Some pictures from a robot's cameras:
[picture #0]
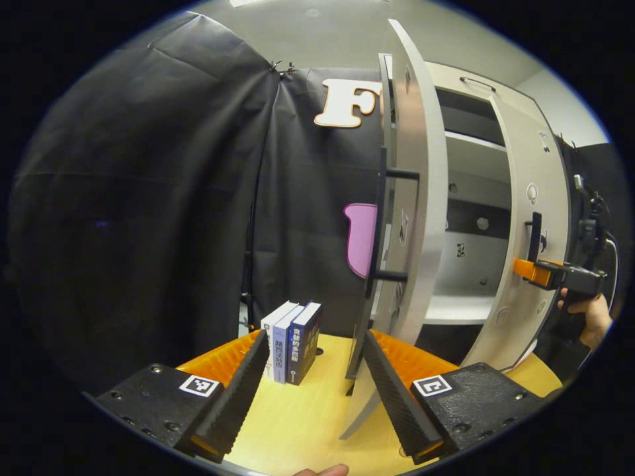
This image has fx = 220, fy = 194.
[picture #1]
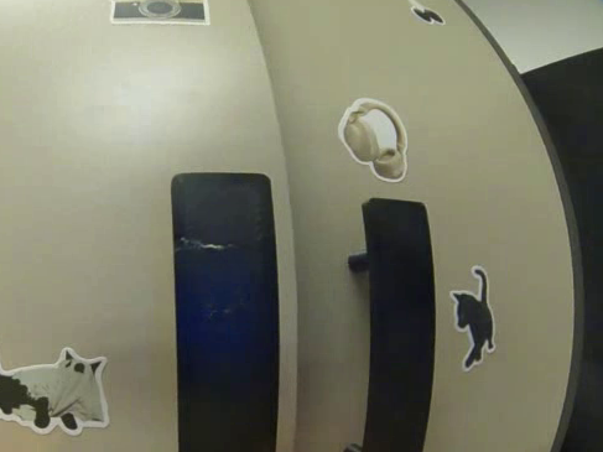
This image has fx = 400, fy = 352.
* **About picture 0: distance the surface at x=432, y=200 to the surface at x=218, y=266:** 609 mm
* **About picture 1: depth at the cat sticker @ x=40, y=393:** 110 mm
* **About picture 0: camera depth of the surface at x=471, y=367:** 61 mm
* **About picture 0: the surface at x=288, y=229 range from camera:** 698 mm
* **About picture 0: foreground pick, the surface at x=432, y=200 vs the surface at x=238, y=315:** The surface at x=432, y=200
